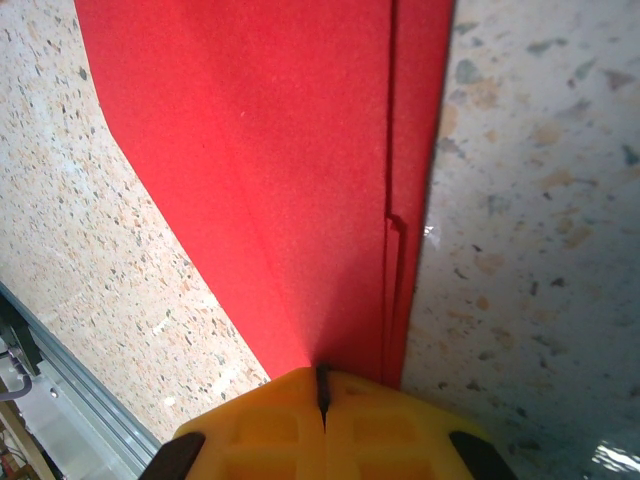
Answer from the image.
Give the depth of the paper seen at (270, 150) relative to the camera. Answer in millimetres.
74
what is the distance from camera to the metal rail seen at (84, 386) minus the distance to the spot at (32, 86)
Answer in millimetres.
150
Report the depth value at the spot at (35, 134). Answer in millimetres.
147
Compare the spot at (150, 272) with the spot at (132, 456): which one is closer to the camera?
spot at (150, 272)
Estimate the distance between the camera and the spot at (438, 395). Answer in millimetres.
74
